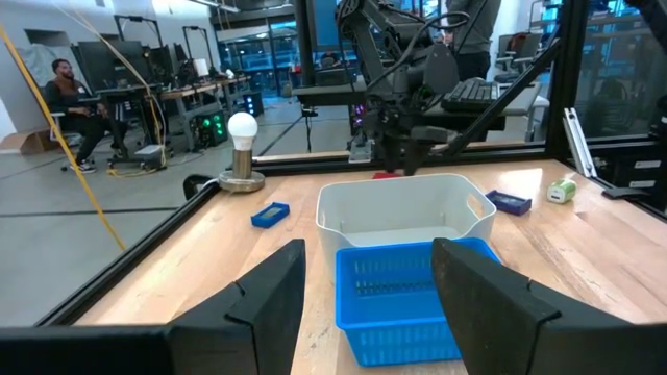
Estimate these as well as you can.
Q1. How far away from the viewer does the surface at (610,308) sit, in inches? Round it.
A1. Approximately 12 in.

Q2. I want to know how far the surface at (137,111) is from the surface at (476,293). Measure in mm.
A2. About 4716 mm.

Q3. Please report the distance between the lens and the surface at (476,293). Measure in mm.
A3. About 78 mm.

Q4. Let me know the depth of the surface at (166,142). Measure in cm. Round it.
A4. Approximately 459 cm.

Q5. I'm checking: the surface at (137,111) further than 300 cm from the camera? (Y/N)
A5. Y

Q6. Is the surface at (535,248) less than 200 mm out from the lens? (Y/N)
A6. N

